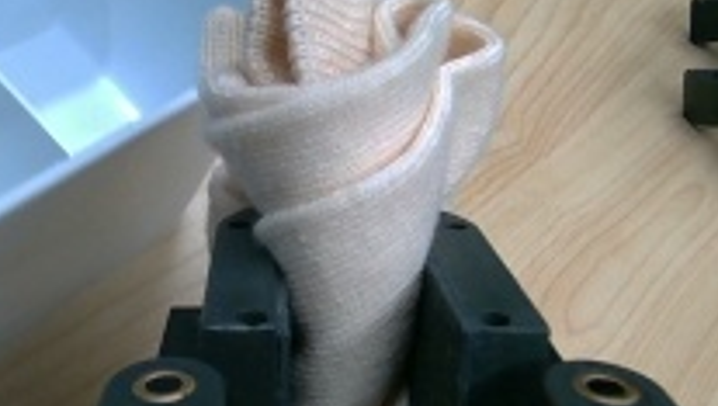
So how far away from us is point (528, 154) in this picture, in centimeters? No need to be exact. about 27cm
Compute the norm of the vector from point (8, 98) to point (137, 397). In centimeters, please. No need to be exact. about 9cm
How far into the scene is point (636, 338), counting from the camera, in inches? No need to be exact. about 10in
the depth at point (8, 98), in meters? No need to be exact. about 0.14m
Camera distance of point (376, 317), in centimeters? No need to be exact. about 9cm
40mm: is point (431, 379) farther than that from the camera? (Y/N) Y
